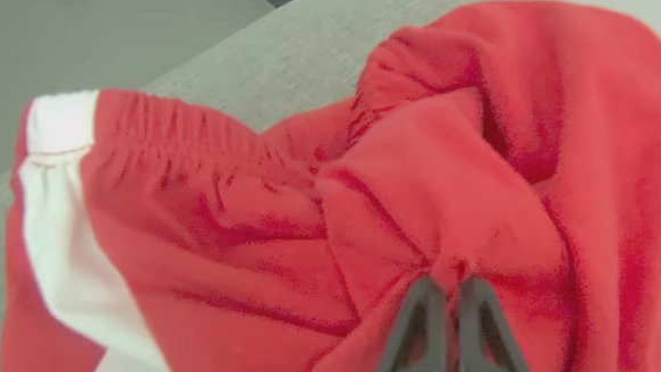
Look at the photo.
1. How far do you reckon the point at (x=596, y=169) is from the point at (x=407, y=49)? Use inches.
About 2.3 in
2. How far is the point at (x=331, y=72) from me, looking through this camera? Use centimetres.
About 22.6 cm
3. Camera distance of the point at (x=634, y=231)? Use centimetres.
About 12.1 cm
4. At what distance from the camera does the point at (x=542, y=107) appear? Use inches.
About 5.2 in
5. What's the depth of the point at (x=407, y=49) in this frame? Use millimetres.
About 149 mm
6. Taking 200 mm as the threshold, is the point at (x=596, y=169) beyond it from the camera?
No
